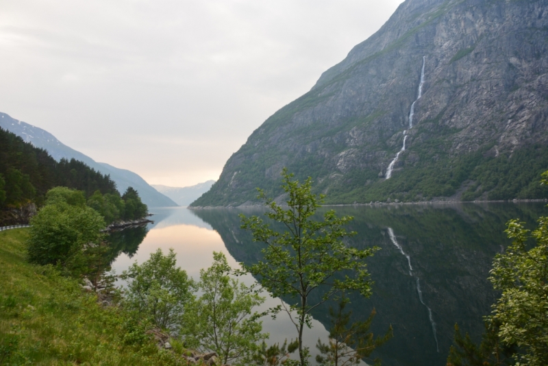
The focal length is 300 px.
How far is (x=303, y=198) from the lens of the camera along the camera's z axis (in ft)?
45.5

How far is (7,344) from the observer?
7.64 m

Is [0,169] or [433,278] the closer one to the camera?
[433,278]

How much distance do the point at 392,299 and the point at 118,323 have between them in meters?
29.8

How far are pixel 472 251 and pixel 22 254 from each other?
6642cm

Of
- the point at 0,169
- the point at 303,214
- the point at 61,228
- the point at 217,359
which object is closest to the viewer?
the point at 303,214

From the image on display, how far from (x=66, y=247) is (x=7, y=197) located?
46179mm

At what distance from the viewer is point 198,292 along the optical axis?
36969 mm

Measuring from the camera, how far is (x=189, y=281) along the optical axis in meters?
27.8

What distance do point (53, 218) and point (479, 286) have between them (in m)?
49.1

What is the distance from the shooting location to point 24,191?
71.7 meters

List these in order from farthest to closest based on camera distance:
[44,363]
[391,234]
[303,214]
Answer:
[391,234]
[303,214]
[44,363]

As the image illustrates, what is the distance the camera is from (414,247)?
6091 cm

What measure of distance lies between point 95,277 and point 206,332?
81.6 ft

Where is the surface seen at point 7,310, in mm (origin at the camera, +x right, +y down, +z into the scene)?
(-10332, 4933, 11719)

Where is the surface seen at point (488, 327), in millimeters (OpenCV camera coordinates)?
(10471, 7087, 14766)

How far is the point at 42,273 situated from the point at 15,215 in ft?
188

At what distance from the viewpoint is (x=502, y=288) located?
48.6ft

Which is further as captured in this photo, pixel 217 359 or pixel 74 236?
pixel 74 236

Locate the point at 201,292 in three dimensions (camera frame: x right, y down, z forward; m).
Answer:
(-8.97, 13.44, 37.12)

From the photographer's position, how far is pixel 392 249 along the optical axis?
60156 millimetres

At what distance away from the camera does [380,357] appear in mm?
22906

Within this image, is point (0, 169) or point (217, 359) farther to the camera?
point (0, 169)
